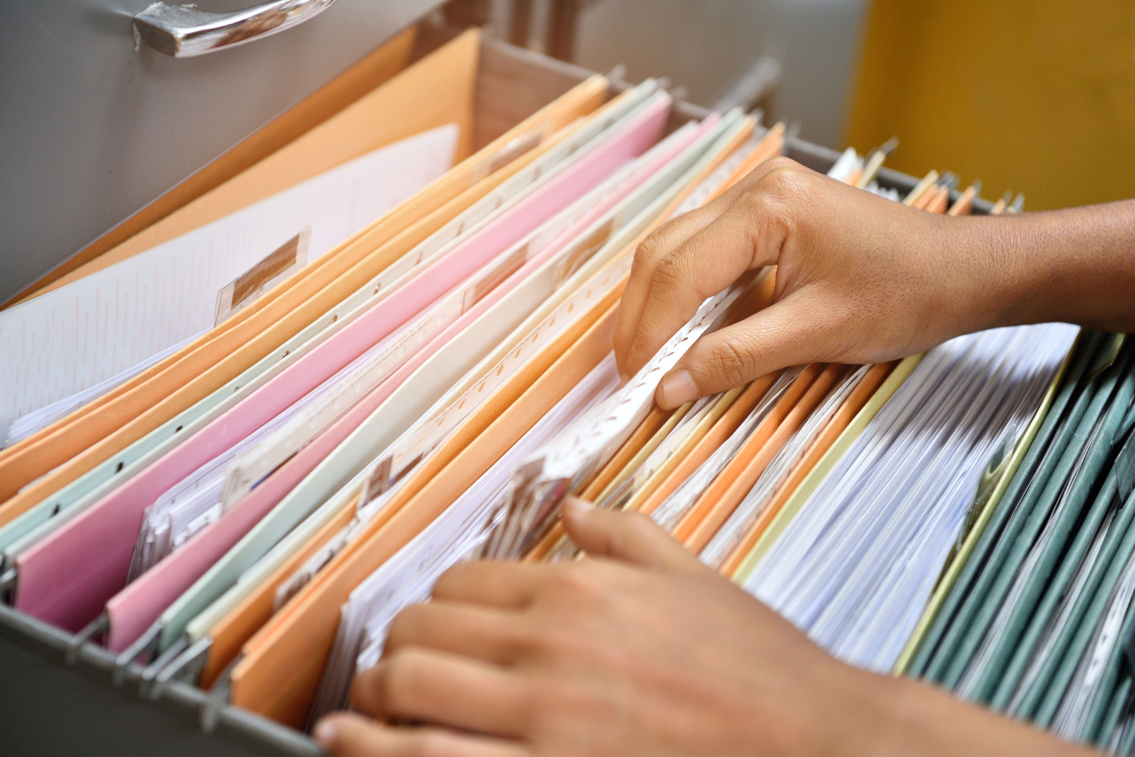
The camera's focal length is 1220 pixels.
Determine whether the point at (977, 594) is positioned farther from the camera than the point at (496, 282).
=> No.
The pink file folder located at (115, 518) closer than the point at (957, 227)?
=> Yes.
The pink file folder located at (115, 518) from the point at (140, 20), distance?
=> 8.1 in.
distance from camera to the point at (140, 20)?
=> 19.5 in.
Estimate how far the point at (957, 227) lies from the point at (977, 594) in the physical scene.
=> 7.3 in.
